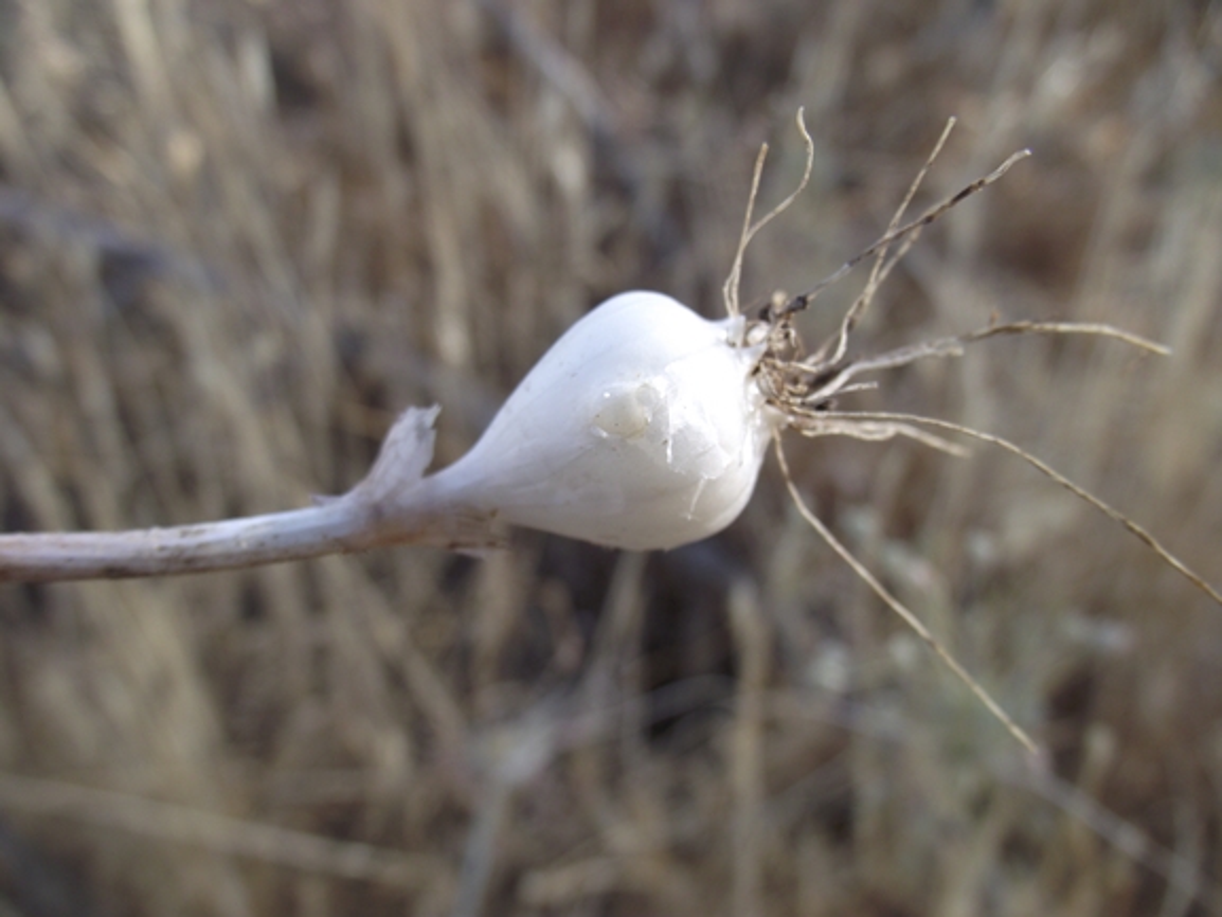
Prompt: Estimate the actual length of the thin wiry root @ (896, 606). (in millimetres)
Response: Maybe 24 mm.

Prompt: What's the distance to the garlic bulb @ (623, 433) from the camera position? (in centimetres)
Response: It's about 6.8 cm away.

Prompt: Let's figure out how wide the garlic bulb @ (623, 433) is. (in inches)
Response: Probably around 0.5 in.

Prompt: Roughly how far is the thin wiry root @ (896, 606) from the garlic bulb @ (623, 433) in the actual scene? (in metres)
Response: That's roughly 0.019 m.

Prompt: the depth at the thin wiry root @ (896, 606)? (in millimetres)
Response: 71 mm.

